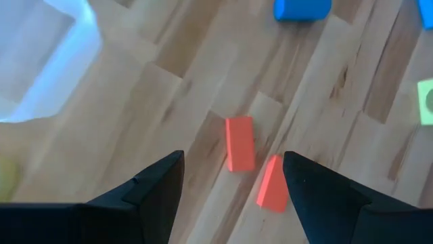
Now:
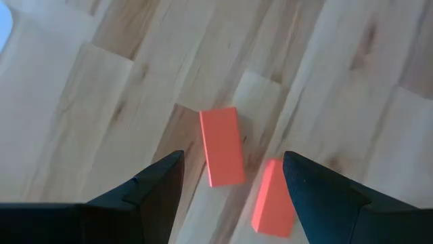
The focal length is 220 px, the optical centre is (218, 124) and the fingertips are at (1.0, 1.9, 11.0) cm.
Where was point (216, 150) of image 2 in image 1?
[236, 145]
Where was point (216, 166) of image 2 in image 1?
[235, 157]
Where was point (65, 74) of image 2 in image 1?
[132, 84]
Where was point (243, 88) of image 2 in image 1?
[256, 104]
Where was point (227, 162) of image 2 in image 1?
[244, 154]
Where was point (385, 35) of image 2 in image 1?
[353, 76]
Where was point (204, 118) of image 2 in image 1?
[229, 123]
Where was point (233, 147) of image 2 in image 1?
[248, 144]
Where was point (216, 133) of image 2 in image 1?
[238, 133]
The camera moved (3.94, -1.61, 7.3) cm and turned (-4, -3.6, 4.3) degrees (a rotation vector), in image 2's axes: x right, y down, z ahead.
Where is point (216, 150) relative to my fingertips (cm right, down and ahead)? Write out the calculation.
Same point in image 1: (236, 145)
Lens distortion: small
Without the rotation = (236, 145) rotated by (4, 3.6, -4.3) degrees = (251, 128)
Shift in x = 251 - 216 = 35 px
Pixels from centre = 251 - 218 = 33 px
Depth = (focal length * move right - pixels from centre * move ahead) / shift = (220 * 3.94 - 33 * 7.3) / 35 = (866.8 - 240.9) / 35 = 625.9 / 35 = 17.9 cm
Right of the camera = (x - centre x) * depth / focal length = (216 - 218) * 17.9 / 220 = -0.2 cm
Down from the camera = (y - centre y) * depth / focal length = (150 - 124) * 17.9 / 220 = 2.1 cm
Offset = (right, down, depth) - fingertips = (-0.2, 2.1, 17.9) - (1.0, 1.9, 11.0) = (-1.2, 0.2, 6.9) cm
Between the fingers? no
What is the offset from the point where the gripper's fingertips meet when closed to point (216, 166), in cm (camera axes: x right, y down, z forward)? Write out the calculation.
Same point in image 1: (235, 157)
Lens distortion: small
Without the rotation = (235, 157) rotated by (4, 3.6, -4.3) degrees = (251, 140)
Shift in x = 251 - 216 = 35 px
Pixels from centre = 251 - 218 = 33 px
Depth = (focal length * move right - pixels from centre * move ahead) / shift = (220 * 3.94 - 33 * 7.3) / 35 = (866.8 - 240.9) / 35 = 625.9 / 35 = 17.9 cm
Right of the camera = (x - centre x) * depth / focal length = (216 - 218) * 17.9 / 220 = -0.2 cm
Down from the camera = (y - centre y) * depth / focal length = (166 - 124) * 17.9 / 220 = 3.4 cm
Offset = (right, down, depth) - fingertips = (-0.2, 3.4, 17.9) - (1.0, 1.9, 11.0) = (-1.2, 1.5, 6.9) cm
Between the fingers? no
